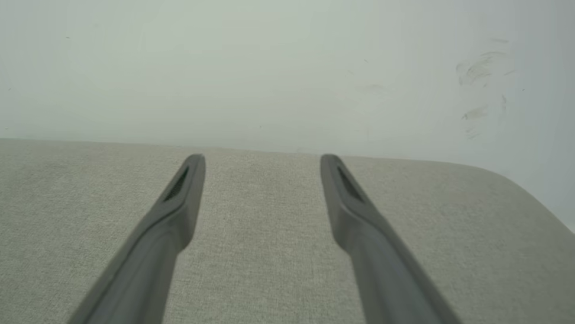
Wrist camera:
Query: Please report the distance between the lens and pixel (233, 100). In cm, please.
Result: 61.6 cm
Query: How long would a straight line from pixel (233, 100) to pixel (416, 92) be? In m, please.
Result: 0.375 m
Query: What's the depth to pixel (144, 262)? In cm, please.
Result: 6.6 cm
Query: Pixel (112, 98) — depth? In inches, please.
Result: 24.4 in
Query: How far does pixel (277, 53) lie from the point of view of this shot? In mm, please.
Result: 565 mm
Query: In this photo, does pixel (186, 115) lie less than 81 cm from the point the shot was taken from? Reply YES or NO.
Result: YES
